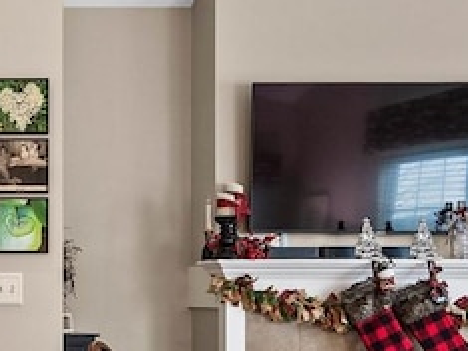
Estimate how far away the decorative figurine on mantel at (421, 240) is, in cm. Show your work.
Edges: (419, 221), (426, 259)
Actual size ~ 18.2 cm
Apparent size = sqrt((426 - 419)**2 + (259 - 221)**2) = 39 px
Focal length ~ 970 px
Depth = focal length * actual size / apparent size = 970 * 18.2 / 39 = 452.7 cm
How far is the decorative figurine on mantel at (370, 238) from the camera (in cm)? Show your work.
Edges: (369, 217), (368, 259)
Actual size ~ 19.6 cm
Apparent size = sqrt((369 - 368)**2 + (259 - 217)**2) = 42 px
Depth = focal length * actual size / apparent size = 970 * 19.6 / 42 = 452.7 cm
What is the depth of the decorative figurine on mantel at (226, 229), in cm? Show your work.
Edges: (227, 191), (224, 258)
Actual size ~ 31.4 cm
Apparent size = sqrt((227 - 224)**2 + (258 - 191)**2) = 67 px
Depth = focal length * actual size / apparent size = 970 * 31.4 / 67 = 454.6 cm
